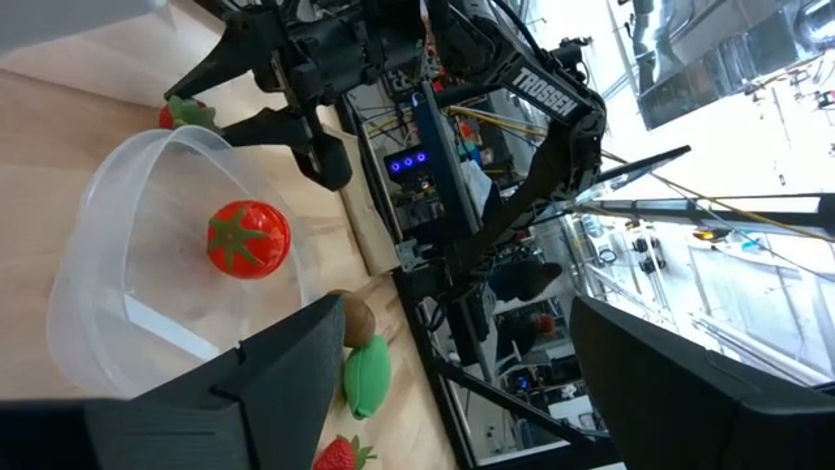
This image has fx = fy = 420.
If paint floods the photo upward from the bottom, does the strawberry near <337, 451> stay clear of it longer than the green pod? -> No.
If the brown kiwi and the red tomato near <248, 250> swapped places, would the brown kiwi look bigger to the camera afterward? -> Yes.
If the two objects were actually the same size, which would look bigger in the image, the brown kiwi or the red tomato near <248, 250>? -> The red tomato.
